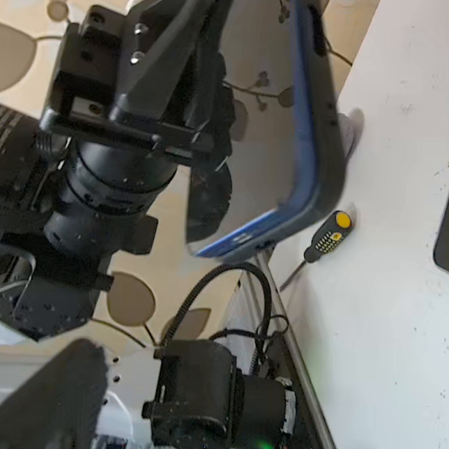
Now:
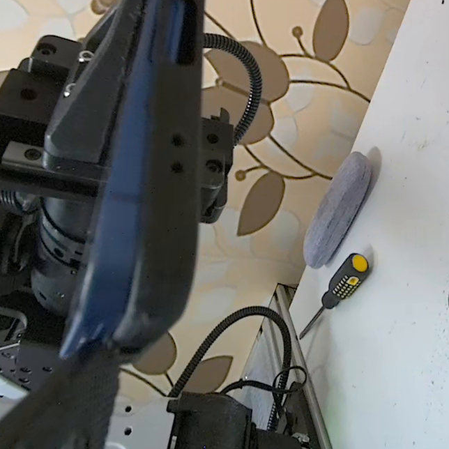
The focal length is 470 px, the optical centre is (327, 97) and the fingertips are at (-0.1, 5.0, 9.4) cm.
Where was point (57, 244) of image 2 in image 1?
[88, 189]
